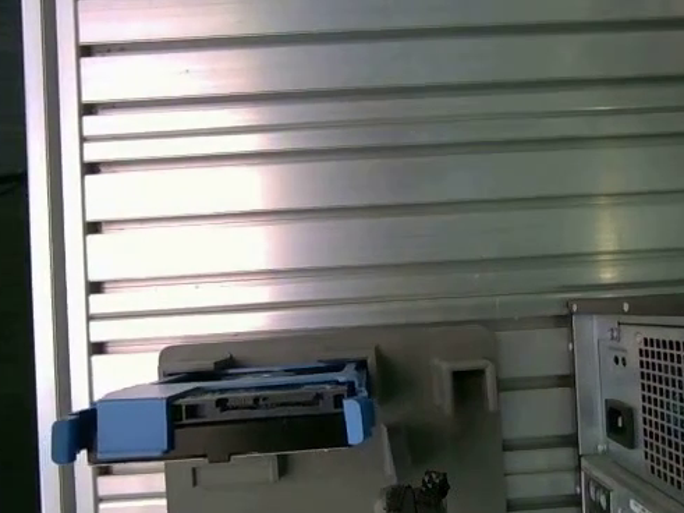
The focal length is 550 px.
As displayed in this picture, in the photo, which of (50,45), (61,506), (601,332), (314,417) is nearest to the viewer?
(314,417)

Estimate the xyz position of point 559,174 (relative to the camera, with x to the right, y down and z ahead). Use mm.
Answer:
(146, -55, 363)

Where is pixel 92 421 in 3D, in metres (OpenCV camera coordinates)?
(-0.094, 0.063, 0.211)

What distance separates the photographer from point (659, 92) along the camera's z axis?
0.366 metres

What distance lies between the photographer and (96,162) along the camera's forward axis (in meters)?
0.381

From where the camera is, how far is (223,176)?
37.4cm

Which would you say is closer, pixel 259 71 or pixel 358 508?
pixel 358 508

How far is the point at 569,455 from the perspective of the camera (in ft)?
1.130

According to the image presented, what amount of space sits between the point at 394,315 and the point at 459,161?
111 millimetres

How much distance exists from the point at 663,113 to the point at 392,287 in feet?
0.721

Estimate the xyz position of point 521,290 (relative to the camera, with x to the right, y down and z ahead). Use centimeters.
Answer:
(11.9, 2.3, 35.7)

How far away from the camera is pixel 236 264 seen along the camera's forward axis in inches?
14.49

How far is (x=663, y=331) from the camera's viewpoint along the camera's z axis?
10.21 inches

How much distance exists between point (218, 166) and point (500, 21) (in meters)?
0.213

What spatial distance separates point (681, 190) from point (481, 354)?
0.177 m

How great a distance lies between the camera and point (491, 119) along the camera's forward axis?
0.369 metres

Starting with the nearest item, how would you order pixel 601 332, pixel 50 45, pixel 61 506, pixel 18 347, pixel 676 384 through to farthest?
pixel 676 384 → pixel 601 332 → pixel 61 506 → pixel 50 45 → pixel 18 347

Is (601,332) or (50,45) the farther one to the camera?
(50,45)

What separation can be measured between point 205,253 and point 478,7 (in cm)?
24.6

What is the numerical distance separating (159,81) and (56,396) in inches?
8.57

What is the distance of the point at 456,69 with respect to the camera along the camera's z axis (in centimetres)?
37.2

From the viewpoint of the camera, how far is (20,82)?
4.130ft
